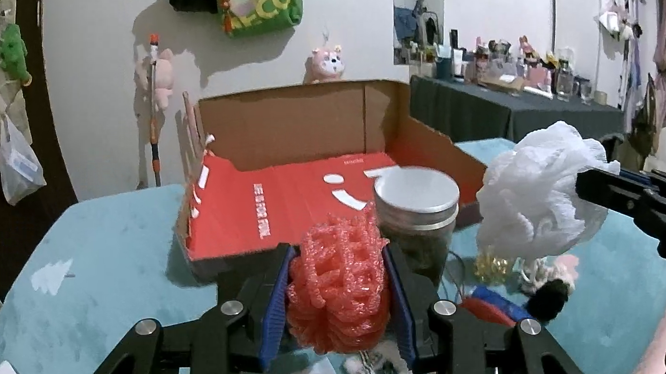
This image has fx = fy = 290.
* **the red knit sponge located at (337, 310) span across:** 3.5 cm
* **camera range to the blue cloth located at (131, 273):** 26.9 cm
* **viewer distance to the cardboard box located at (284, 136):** 49.2 cm
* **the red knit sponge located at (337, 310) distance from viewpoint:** 9.1 cm
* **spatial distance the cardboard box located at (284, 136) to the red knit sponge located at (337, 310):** 42.7 cm
